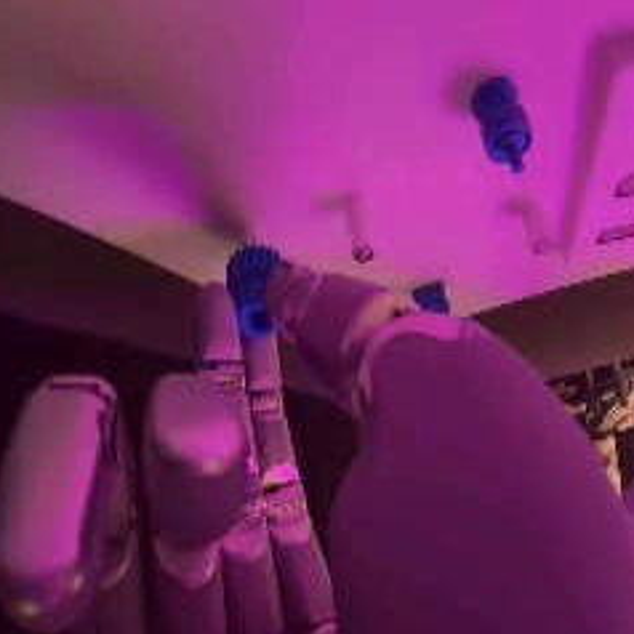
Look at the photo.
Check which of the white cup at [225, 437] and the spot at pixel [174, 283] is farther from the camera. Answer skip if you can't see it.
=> skip
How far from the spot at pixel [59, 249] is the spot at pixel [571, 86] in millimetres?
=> 184
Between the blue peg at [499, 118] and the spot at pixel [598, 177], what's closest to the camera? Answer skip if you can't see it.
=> blue peg at [499, 118]
